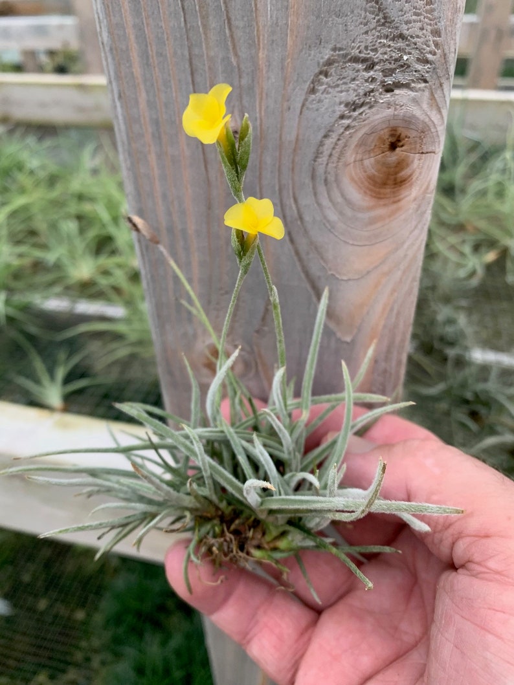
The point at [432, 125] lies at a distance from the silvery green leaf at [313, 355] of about 7.3 centimetres.
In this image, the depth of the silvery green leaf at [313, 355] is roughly 20.6 centimetres.
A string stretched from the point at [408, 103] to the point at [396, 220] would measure 3.4 centimetres.
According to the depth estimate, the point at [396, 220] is 19.8 centimetres from the camera.
